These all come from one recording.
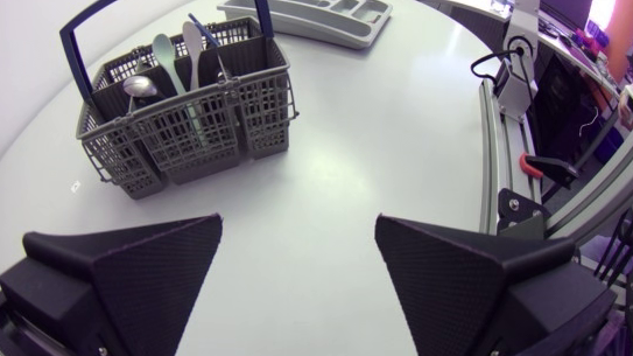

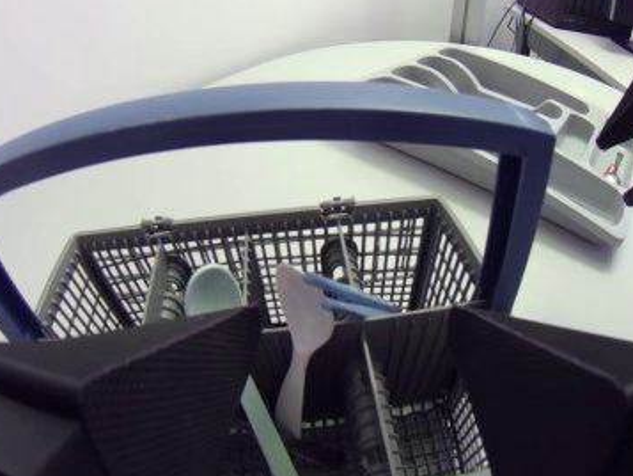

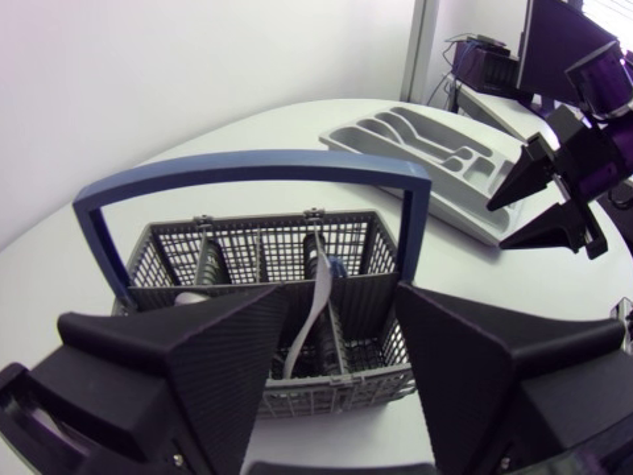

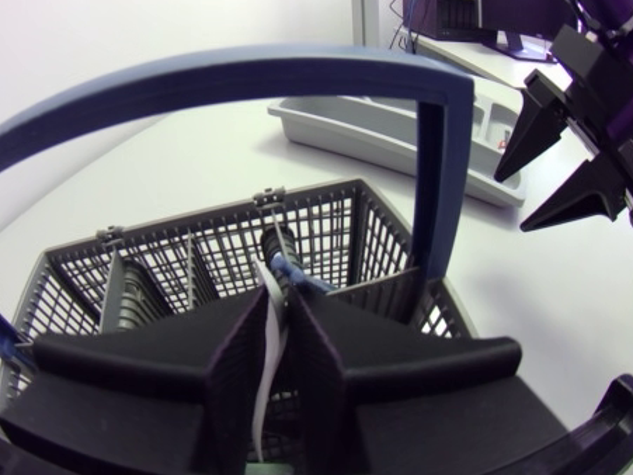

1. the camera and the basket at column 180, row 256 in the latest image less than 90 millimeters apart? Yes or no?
No.
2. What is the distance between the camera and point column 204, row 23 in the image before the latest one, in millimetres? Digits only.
491
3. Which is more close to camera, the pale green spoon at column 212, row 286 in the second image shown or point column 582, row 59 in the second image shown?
pale green spoon at column 212, row 286 in the second image shown
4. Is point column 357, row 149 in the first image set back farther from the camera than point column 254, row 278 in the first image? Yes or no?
Yes.
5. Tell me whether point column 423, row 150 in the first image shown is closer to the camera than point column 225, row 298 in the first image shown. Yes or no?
No.
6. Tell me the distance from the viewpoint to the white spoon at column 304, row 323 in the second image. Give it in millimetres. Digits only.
147
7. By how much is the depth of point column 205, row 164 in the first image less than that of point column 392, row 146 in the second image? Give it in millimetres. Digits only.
187
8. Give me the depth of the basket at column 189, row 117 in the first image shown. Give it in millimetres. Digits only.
216
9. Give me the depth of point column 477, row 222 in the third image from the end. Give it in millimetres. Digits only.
367
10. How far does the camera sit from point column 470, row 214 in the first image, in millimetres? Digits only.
278
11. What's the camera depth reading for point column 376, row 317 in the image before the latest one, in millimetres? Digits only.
245
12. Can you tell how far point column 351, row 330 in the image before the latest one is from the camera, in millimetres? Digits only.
258
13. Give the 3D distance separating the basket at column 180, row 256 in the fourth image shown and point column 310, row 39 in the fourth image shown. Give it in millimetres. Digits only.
984
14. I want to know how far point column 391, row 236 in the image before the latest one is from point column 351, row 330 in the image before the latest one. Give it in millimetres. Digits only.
91
